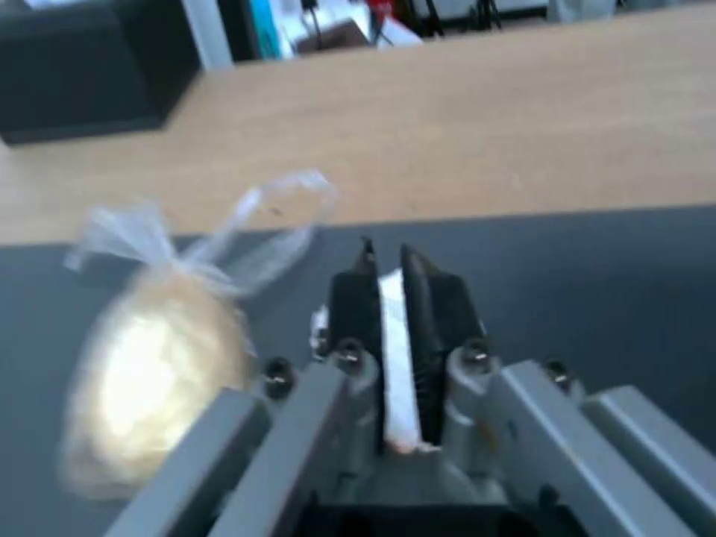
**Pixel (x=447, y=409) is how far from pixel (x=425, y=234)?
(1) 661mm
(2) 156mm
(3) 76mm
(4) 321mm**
(2)

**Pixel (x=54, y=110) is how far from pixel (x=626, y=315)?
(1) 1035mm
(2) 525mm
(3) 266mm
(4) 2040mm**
(2)

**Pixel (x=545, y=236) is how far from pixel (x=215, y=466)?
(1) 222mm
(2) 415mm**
(1)

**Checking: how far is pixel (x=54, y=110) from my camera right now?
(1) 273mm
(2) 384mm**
(2)

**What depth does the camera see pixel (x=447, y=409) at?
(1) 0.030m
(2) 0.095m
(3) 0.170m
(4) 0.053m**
(2)

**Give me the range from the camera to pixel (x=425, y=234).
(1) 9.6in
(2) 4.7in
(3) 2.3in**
(1)

